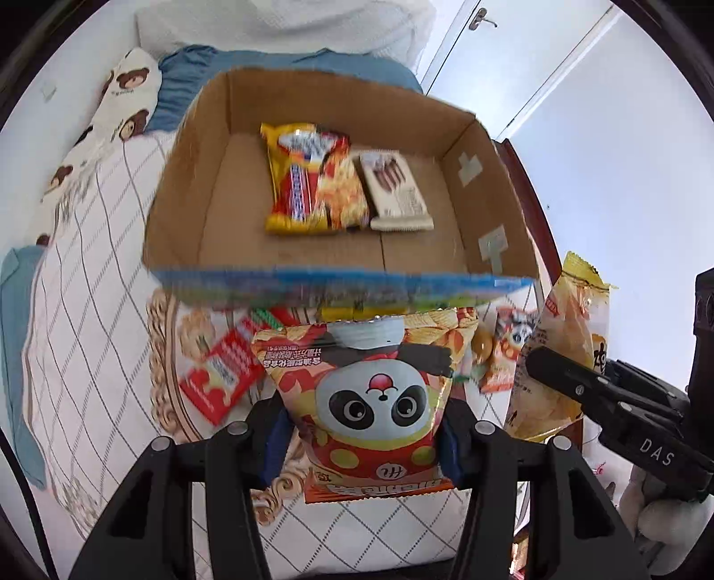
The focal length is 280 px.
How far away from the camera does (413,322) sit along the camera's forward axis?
9.9 cm

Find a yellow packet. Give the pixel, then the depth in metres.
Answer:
(308, 179), 0.267 metres

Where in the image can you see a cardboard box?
[183,188]

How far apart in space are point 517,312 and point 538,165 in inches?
76.54

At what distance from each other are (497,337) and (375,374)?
288mm

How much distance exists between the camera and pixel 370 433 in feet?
0.272

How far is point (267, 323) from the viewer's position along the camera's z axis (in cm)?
26.9

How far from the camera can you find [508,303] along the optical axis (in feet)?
1.165

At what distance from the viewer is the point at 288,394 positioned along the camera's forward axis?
9.0cm

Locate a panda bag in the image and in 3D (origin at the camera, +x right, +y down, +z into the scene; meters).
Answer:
(371, 397), at (0.003, 0.030, 0.083)

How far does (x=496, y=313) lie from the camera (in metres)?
0.342

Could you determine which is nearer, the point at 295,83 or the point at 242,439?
the point at 242,439

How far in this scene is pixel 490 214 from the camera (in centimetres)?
30.1

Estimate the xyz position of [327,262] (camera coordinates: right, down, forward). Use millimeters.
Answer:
(-35, -44, 293)

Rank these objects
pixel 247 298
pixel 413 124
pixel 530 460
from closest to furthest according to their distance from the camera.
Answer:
1. pixel 530 460
2. pixel 247 298
3. pixel 413 124

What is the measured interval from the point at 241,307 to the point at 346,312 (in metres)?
0.108

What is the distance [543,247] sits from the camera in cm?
163.1

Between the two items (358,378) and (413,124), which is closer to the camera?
(358,378)

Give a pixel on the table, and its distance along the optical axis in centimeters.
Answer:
[366, 536], 24.9 centimeters

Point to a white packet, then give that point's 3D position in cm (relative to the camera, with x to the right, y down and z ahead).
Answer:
(395, 192), at (4.3, -13.5, 31.2)

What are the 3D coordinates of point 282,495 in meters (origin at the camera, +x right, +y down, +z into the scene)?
(-0.087, 0.215, 0.239)

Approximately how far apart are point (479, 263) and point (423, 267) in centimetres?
7.4
